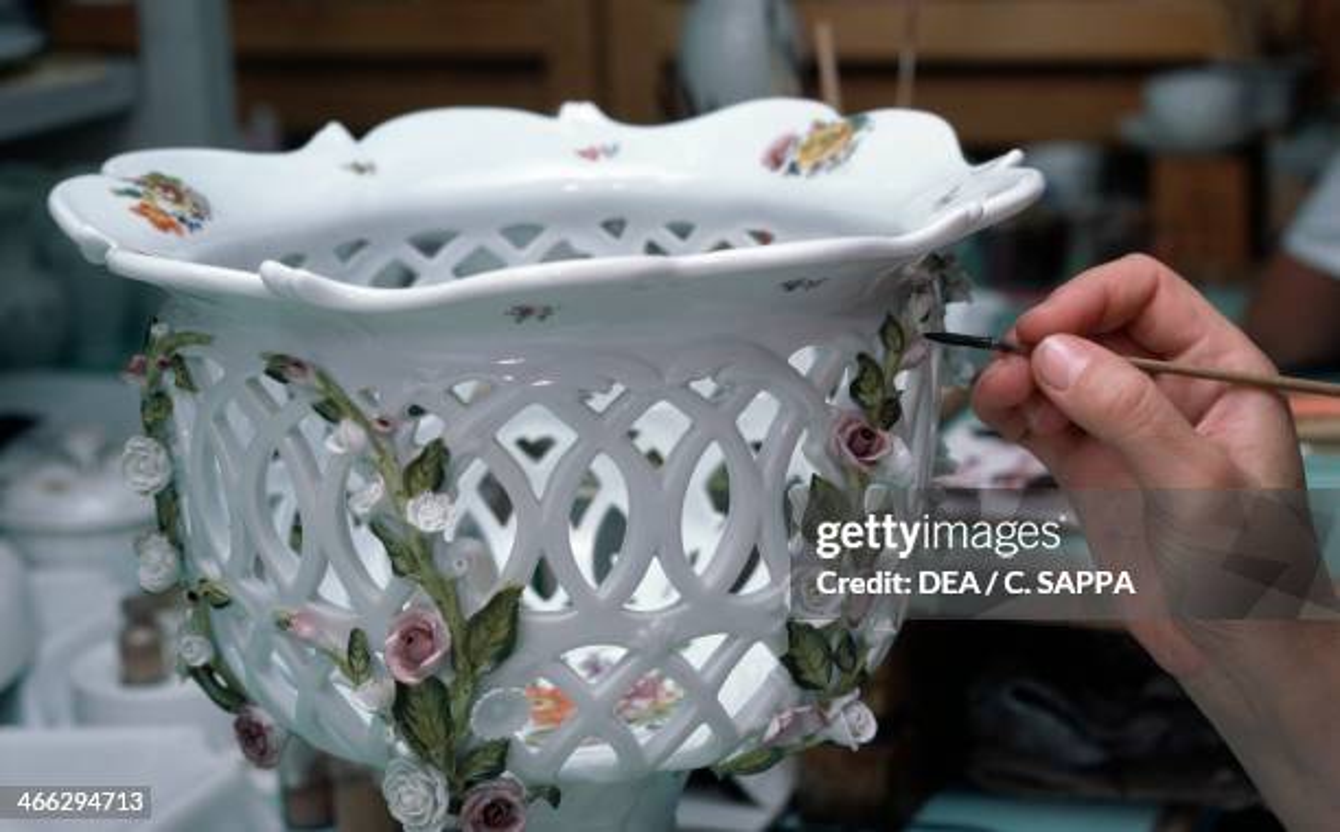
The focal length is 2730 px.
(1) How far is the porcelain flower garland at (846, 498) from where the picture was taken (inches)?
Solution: 35.3 inches
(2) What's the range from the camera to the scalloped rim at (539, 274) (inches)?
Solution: 32.0 inches
